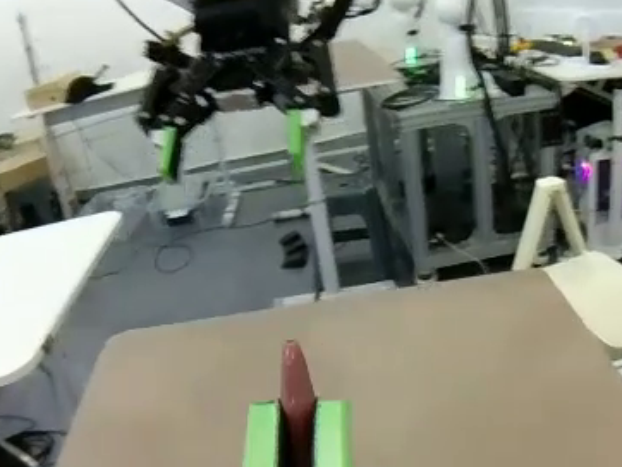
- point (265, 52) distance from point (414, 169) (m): 1.92
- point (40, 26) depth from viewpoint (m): 3.59
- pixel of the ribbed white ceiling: not in view
